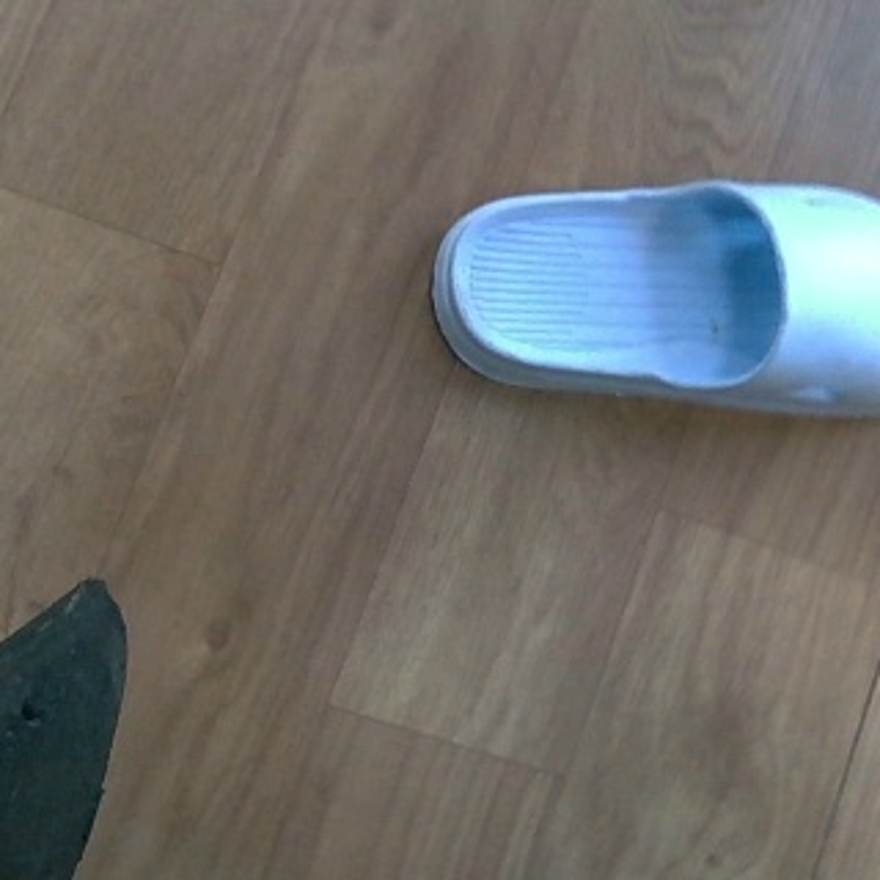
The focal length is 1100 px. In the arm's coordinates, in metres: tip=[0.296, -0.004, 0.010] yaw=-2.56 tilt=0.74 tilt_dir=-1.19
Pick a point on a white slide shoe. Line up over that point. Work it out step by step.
White slide shoe: at (721, 292)
Where the gripper would land: (302, 607)
Error right in the picture ≈ 0.172 m
Error up in the picture ≈ 0.137 m
Picture right, in the arm's axes = (cos(yaw), sin(yaw)) = (cos(-2.56), sin(-2.56)) = (-0.836, -0.549)
Picture up, in the arm's axes = (-sin(yaw), cos(yaw)) = (0.549, -0.836)
Move = error right × picture right + error up × picture up = 0.172 × (-0.836, -0.549) + 0.137 × (0.549, -0.836) = (-0.069, -0.209) m
New position = tip + move = (0.296, -0.004) + (-0.069, -0.209) = (0.227, -0.213) m
Distance to move = √((-0.069)² + (-0.209)²) = 0.220 m
Already lined up (within 0.02 m)? 0.220 ≥ 0.02, so no
